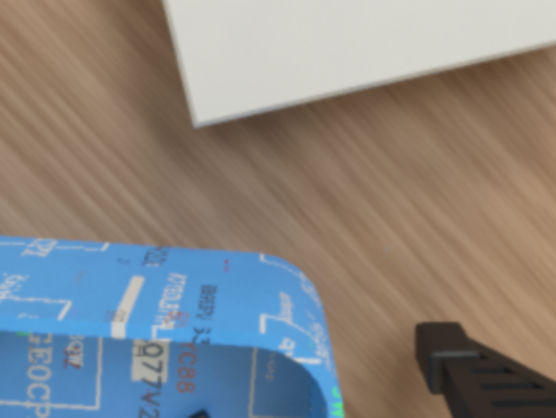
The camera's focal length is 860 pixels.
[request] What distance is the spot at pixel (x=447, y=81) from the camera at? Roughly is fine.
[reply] The depth is 6in.
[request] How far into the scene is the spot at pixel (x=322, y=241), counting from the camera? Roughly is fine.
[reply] Approximately 6in.
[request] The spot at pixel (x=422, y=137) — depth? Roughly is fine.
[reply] 6in.
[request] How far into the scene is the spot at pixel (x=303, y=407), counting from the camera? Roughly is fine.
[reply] It's 6in away.
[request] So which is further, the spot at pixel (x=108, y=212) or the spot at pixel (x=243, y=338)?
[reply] That's the spot at pixel (x=108, y=212).
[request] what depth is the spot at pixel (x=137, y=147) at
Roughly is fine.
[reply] The spot at pixel (x=137, y=147) sits about 6in away.
